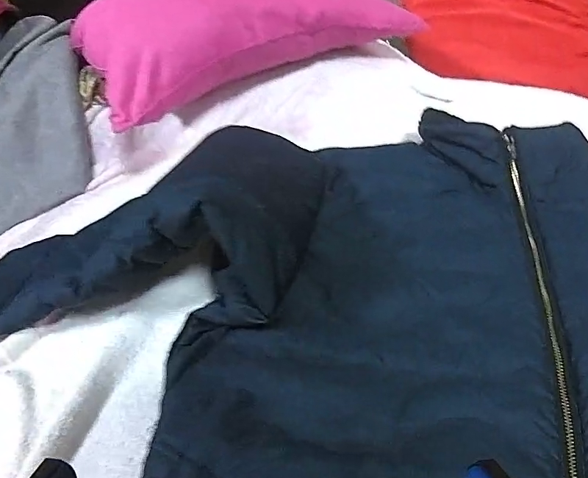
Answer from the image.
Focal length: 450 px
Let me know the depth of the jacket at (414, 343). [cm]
Roughly 25.8cm.

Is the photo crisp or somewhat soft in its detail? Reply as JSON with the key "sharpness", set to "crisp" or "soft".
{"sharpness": "soft"}

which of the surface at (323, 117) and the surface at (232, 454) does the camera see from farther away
Farther: the surface at (323, 117)

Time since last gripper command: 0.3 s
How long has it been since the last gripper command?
0.3 s

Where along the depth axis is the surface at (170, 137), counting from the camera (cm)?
Roughly 54.8cm from the viewpoint.

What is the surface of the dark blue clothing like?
Lightly puffy with horizontal quilting

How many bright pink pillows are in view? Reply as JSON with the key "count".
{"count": 1}

